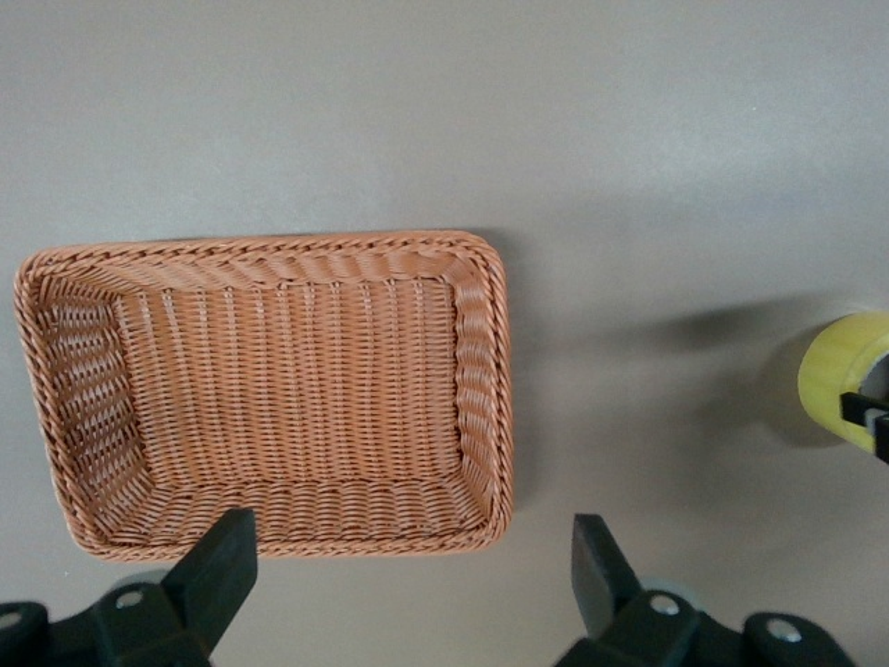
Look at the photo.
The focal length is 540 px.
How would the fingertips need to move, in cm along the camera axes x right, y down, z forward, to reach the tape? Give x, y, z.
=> (31.5, -4.5, 25.0)
